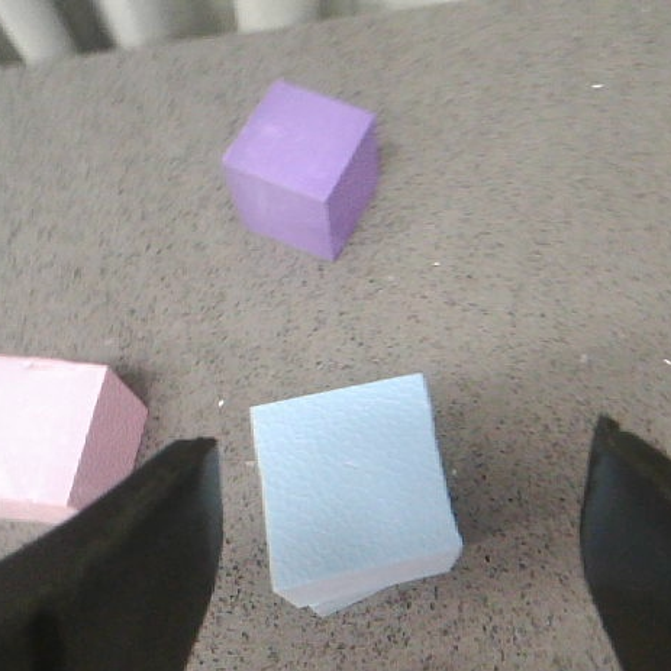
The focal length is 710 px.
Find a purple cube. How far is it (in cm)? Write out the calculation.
Pixel: (302, 163)
Edge pixels: (274, 237), (327, 98)
Size in the image = sqrt((327 - 274)**2 + (237 - 98)**2) = 149 px
Actual size ~ 8.1 cm
Depth = focal length * actual size / size in the image = 710 * 8.1 / 149 = 38.6 cm
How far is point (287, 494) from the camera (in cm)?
22.4
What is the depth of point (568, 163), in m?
0.43
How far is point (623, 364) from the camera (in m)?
0.37
